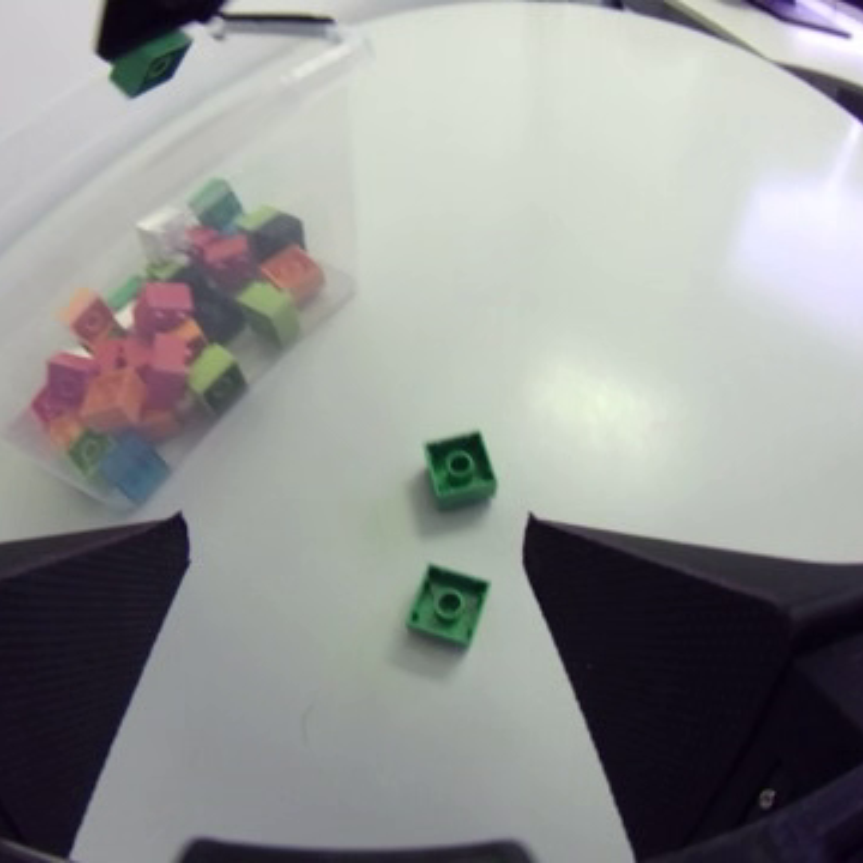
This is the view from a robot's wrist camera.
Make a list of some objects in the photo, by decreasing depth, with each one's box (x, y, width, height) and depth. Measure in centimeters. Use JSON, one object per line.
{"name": "orange toy block", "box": [261, 245, 65, 62], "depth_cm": 31.1}
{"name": "orange toy block", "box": [137, 410, 45, 33], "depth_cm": 28.9}
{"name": "pink toy block", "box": [144, 333, 48, 77], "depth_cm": 27.6}
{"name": "pink toy block", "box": [201, 233, 58, 59], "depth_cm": 26.6}
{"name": "orange toy block", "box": [79, 369, 70, 65], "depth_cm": 25.4}
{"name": "pink toy block", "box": [134, 283, 60, 55], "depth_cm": 24.6}
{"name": "pink toy block", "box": [46, 352, 52, 58], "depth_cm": 22.2}
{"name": "pink toy block", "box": [62, 290, 58, 58], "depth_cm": 21.1}

